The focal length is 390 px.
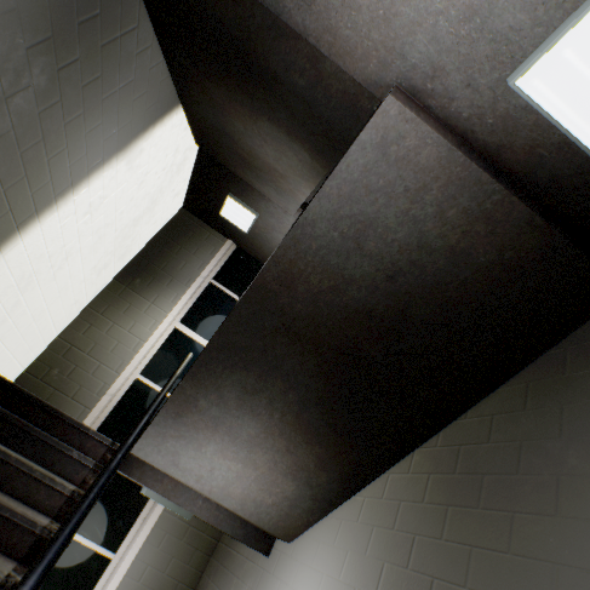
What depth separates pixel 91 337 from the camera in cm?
499

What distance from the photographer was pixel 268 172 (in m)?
3.98

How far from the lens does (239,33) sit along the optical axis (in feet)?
6.58

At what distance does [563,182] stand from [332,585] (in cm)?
264

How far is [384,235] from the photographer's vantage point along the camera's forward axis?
1943mm

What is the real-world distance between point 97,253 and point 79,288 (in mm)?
522

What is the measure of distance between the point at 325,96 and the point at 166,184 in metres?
3.33

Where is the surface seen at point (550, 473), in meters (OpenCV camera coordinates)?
(1.11, 0.77, 1.67)

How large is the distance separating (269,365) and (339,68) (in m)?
1.71

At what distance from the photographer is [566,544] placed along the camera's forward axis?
4.78ft

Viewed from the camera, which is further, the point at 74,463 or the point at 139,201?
the point at 139,201

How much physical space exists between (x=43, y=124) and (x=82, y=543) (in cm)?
434

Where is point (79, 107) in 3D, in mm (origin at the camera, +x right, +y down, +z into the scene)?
(-1353, -1183, 2444)

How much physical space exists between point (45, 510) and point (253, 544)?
5.86ft

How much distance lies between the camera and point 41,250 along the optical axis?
317cm

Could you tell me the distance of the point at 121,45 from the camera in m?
2.42

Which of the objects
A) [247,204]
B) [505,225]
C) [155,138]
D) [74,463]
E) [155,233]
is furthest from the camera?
[155,233]

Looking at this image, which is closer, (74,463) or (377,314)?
(377,314)

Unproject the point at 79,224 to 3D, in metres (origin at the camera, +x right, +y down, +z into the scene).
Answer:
(-1.91, -0.63, 3.47)

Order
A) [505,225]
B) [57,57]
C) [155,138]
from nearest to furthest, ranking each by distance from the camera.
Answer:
[505,225]
[57,57]
[155,138]

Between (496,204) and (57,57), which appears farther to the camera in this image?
(57,57)

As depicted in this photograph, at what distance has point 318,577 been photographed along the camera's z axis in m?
2.65

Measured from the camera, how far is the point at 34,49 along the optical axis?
188 cm
